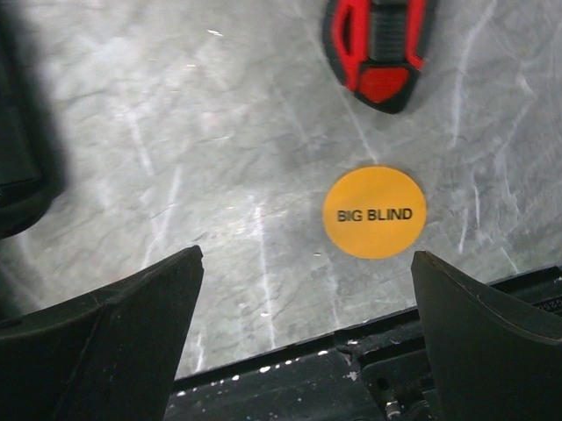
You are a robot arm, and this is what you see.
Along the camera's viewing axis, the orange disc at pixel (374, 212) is 17.4 centimeters out.
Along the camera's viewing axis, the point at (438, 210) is 17.2 centimeters out.
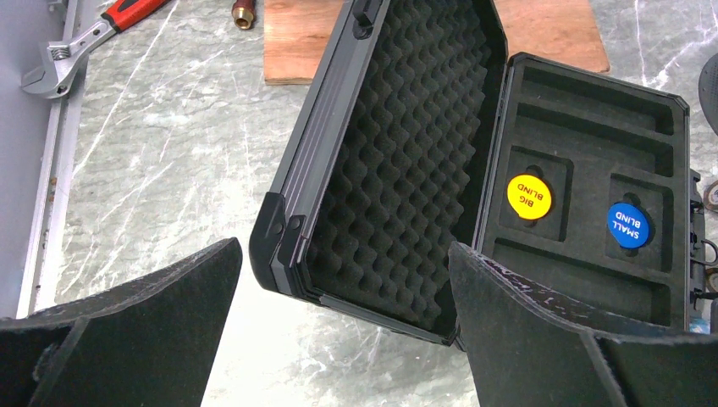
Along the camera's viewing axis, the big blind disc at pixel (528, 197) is 38.0 centimeters out.
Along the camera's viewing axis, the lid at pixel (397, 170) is 27.5 centimeters out.
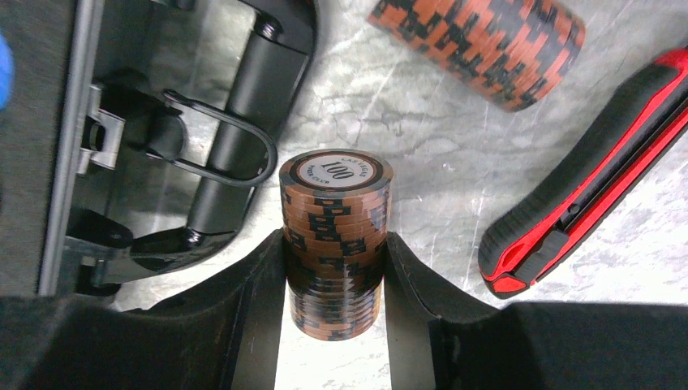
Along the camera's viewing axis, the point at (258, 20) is 12.0 centimeters out.
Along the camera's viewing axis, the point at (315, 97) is 15.5 centimeters out.
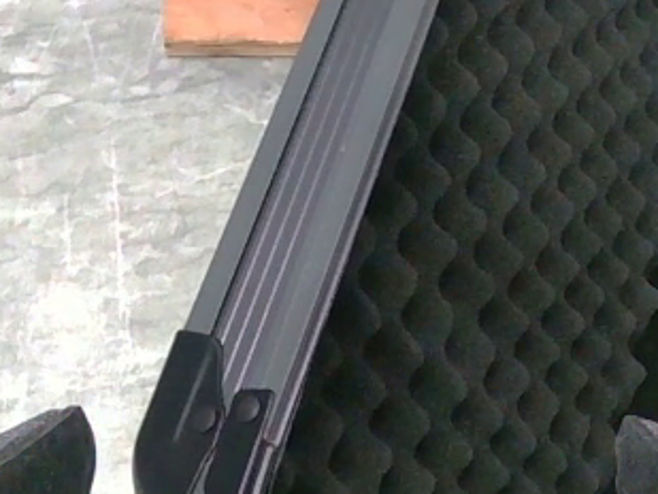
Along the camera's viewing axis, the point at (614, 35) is 35.3 centimeters out.
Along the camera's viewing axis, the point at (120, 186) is 43.9 centimeters out.
